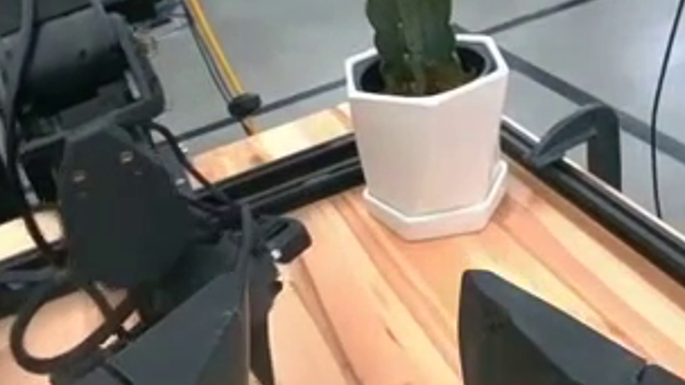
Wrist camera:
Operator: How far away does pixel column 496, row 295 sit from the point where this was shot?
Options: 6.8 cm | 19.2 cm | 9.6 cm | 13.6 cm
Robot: 9.6 cm
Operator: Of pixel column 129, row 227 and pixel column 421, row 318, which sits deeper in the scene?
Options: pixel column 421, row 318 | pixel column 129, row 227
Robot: pixel column 421, row 318
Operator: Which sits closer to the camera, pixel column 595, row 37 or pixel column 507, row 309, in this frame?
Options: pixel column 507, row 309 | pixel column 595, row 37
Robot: pixel column 507, row 309
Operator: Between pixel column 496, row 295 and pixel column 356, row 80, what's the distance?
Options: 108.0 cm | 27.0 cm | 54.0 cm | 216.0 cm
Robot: 54.0 cm
